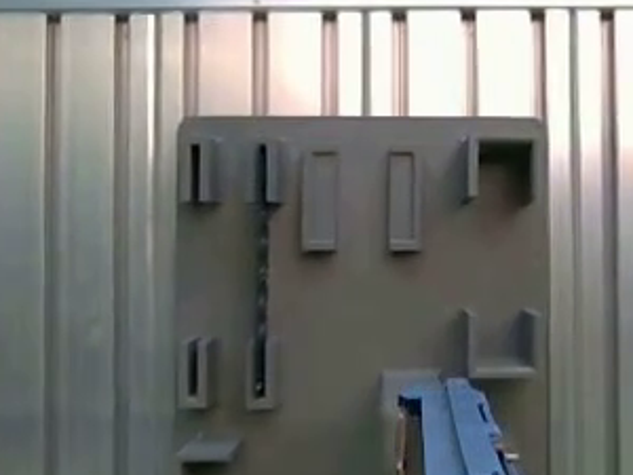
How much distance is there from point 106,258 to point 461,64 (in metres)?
0.229

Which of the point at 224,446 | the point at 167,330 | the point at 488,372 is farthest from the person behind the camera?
the point at 167,330

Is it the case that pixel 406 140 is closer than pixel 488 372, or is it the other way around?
pixel 488 372

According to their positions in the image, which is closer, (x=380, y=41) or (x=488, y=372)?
(x=488, y=372)

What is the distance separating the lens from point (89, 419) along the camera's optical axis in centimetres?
48.8

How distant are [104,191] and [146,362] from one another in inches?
3.92

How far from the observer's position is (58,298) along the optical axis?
49.0 cm

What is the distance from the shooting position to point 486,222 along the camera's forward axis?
1.499 feet

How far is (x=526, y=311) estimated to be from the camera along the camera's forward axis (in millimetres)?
443

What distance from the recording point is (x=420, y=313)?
46.0 centimetres

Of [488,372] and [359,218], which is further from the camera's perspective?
[359,218]

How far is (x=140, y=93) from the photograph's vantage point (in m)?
0.486

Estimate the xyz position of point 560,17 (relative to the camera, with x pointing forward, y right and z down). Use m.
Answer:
(0.462, 0.139, -0.125)

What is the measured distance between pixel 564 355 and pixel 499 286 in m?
0.056

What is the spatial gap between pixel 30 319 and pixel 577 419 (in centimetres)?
31.4

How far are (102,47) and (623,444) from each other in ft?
1.221

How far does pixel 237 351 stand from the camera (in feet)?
1.543

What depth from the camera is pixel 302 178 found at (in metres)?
0.458

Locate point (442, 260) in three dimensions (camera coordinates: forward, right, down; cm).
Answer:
(45.8, 7.0, 1.3)

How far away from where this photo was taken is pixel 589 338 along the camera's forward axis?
1.508 ft

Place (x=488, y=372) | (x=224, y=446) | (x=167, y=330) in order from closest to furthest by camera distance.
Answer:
(x=488, y=372) < (x=224, y=446) < (x=167, y=330)

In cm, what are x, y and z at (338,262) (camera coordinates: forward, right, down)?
(46.3, 1.3, 1.4)

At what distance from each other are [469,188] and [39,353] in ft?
0.853
